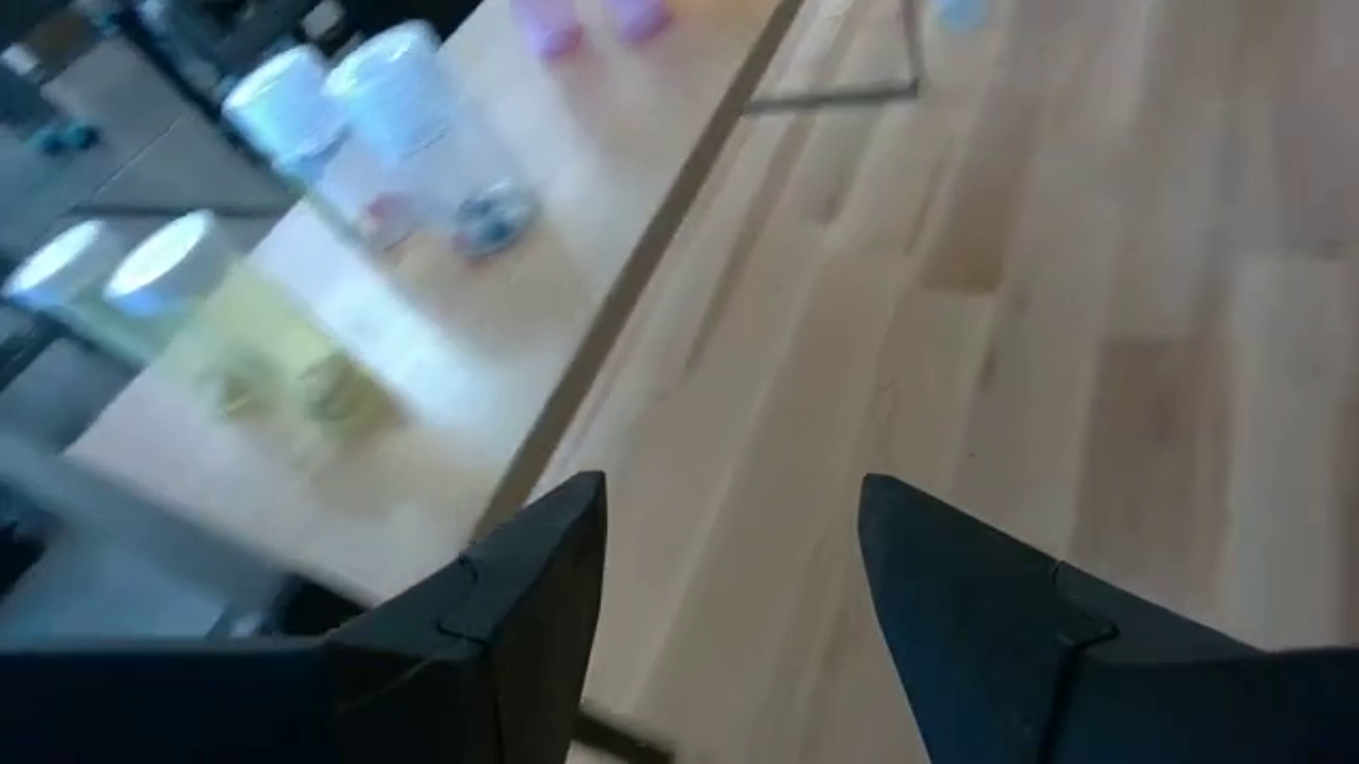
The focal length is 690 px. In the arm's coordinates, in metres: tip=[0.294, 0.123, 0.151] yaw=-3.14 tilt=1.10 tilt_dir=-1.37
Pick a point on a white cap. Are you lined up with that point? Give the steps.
White cap: at (173, 272)
Going straight down, the gripper lands at: (896, 748)
Error right in the picture ≈ -0.116 m
Error up in the picture ≈ 0.061 m
Picture right, in the arm's axes = (cos(yaw), sin(yaw)) = (cos(-3.14), sin(-3.14)) = (-1.000, -0.002)
Picture up, in the arm's axes = (-sin(yaw), cos(yaw)) = (0.002, -1.000)
Move = error right * picture right + error up * picture up = -0.116 * (-1.000, -0.002) + 0.061 * (0.002, -1.000) = (0.116, -0.061) m
Goal = tip + move = (0.294, 0.123) + (0.116, -0.061) = (0.410, 0.062) m
Length of the move = sqrt(0.116^2 + (-0.061)^2) = 0.131 m
Lined up (within 0.02 m)? 0.131 >= 0.02, so no
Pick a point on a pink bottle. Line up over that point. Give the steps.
Pink bottle: at (555, 41)
Going straight down, the gripper lands at: (896, 748)
Error right in the picture ≈ -0.071 m
Error up in the picture ≈ 0.242 m
Picture right, in the arm's axes = (cos(yaw), sin(yaw)) = (cos(-3.14), sin(-3.14)) = (-1.000, -0.002)
Picture up, in the arm's axes = (-sin(yaw), cos(yaw)) = (0.002, -1.000)
Move = error right * picture right + error up * picture up = -0.071 * (-1.000, -0.002) + 0.242 * (0.002, -1.000) = (0.071, -0.242) m
Goal = tip + move = (0.294, 0.123) + (0.071, -0.242) = (0.365, -0.119) m
Length of the move = sqrt(0.071^2 + (-0.242)^2) = 0.252 m
Lined up before moving (within 0.02 m)? 0.252 >= 0.02, so no
